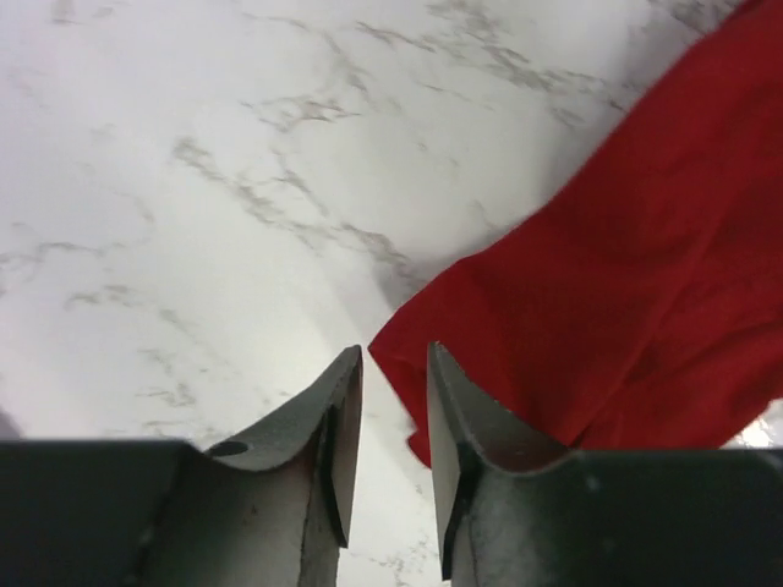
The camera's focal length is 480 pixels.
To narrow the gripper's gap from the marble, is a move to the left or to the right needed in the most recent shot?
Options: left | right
left
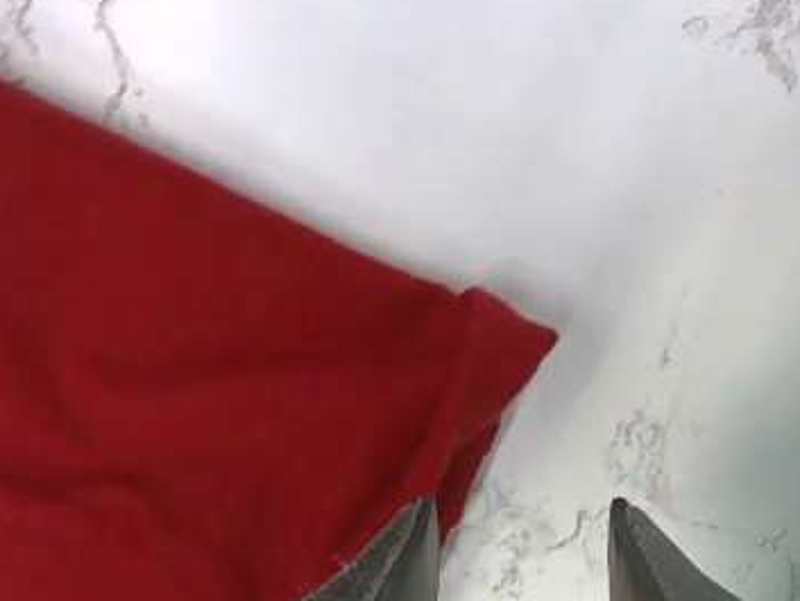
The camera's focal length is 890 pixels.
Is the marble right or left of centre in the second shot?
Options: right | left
right
